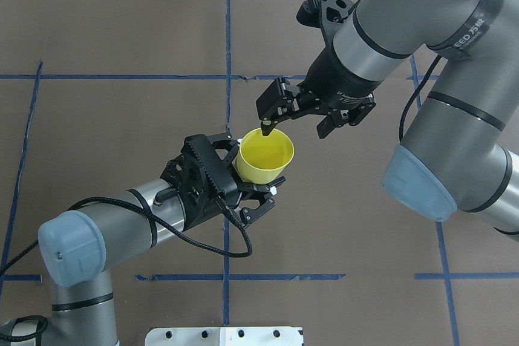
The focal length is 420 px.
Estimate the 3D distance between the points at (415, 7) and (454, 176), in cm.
15.7
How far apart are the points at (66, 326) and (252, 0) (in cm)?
74.5
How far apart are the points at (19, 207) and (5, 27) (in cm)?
41.2
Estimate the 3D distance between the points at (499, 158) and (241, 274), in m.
0.49
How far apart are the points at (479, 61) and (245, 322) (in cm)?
56.6
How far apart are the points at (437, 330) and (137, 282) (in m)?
0.53
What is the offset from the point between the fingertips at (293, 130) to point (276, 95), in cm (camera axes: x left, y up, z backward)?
3.3, 4.3, 9.9
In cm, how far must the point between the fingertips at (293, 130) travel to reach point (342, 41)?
19.2
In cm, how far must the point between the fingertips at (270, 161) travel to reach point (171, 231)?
20.3
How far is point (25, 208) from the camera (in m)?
0.79
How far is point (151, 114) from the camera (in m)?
0.86
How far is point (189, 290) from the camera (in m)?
0.75
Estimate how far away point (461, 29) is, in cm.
37.3
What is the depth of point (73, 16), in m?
0.94
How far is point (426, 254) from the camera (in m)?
0.77
